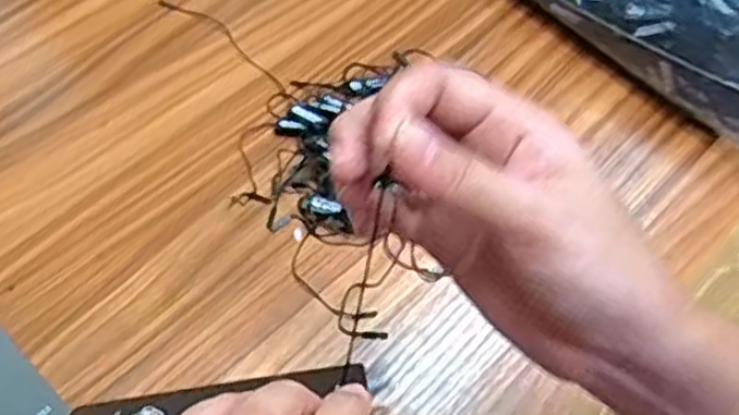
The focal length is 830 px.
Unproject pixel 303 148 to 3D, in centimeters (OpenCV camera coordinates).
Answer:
(-4.0, -3.5, 47.9)

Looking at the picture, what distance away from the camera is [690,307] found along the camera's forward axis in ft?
0.911

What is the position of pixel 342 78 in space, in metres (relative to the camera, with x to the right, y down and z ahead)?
(-0.018, -0.080, 0.512)

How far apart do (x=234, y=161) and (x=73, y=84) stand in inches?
4.69

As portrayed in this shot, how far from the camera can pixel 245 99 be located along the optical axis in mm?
501

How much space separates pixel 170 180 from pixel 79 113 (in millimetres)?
77

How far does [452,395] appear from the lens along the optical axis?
421 millimetres

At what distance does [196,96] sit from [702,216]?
0.997ft

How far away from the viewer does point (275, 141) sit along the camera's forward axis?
48.5 cm

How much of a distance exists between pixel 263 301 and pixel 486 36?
248 mm

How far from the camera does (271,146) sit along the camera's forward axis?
48.2 centimetres

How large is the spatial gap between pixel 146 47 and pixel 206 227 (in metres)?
0.140

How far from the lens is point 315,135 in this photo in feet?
1.576

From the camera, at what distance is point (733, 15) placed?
1.601 ft

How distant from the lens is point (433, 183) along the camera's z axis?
0.835 feet

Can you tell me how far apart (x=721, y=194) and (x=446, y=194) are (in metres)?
0.307

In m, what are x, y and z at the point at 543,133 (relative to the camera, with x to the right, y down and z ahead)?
(0.055, -0.024, 0.272)

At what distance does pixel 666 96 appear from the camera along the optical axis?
0.525 meters
